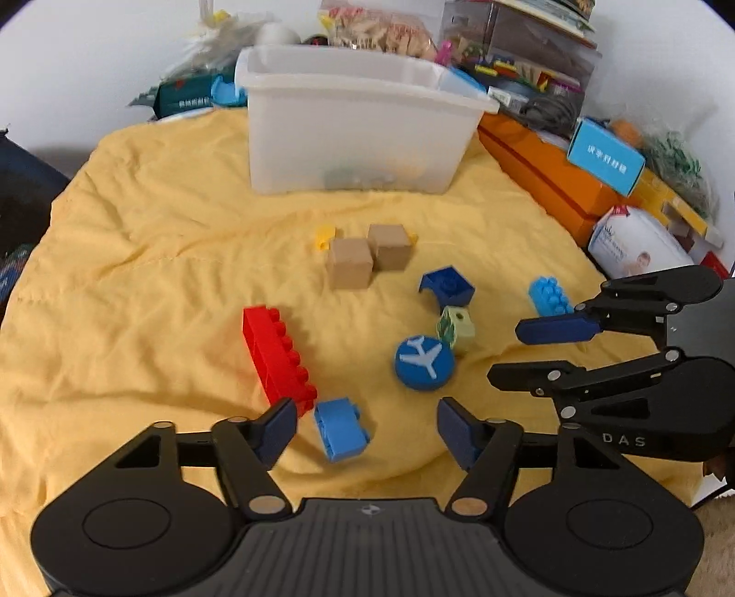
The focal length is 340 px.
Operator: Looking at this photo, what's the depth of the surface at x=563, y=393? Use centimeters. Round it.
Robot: 14 cm
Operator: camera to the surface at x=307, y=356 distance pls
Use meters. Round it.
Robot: 0.22 m
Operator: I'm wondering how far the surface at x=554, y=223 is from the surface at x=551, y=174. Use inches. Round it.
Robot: 3 in
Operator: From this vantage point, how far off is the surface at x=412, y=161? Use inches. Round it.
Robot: 13 in
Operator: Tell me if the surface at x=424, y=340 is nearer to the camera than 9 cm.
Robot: no
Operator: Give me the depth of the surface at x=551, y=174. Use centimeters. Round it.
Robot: 40 cm
